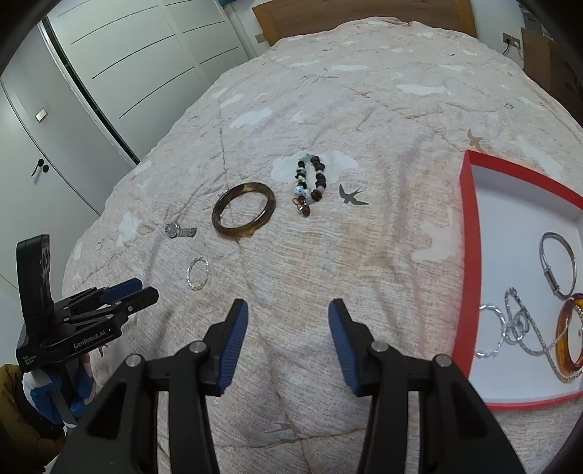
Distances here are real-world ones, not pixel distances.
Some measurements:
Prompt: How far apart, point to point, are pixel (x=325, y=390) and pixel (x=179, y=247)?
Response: ~24 centimeters

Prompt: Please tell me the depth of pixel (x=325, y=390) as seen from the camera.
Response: That's 13 centimeters.

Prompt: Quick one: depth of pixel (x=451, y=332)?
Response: About 12 centimeters from the camera.

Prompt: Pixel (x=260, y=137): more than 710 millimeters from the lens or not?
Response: No

